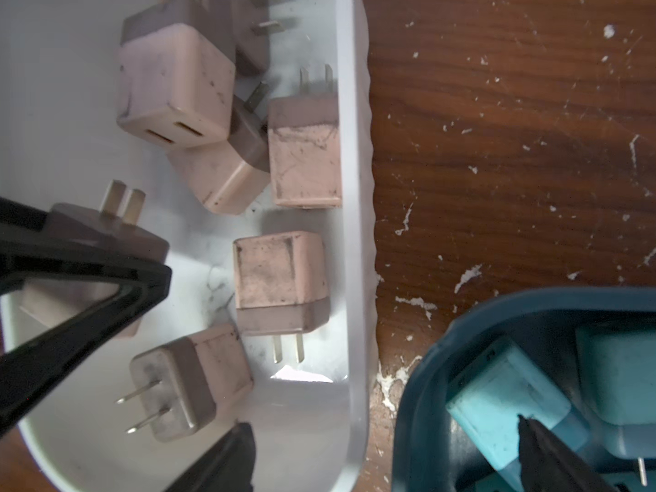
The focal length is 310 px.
1. Moving forward 0.053m along where it's aimed, does the hand stay short of the teal plug at x=653, y=396?
No.
2. Moving forward 0.06m along where it's aimed, does the hand stay short of the white tub at x=58, y=148?
Yes.
3. Sideways and up-down adjustment to point the claw at the white tub at x=58, y=148? I need it in meters. Reply in plain English.
The lateral and vertical move bringing the gripper in line with the white tub at x=58, y=148 is 0.154m left and 0.069m up.
4. Give the lateral move that would center the gripper on the teal plug at x=653, y=396. I need it in meters. Reply in plain English.
Taken left-right from the claw, the teal plug at x=653, y=396 is located 0.103m right.
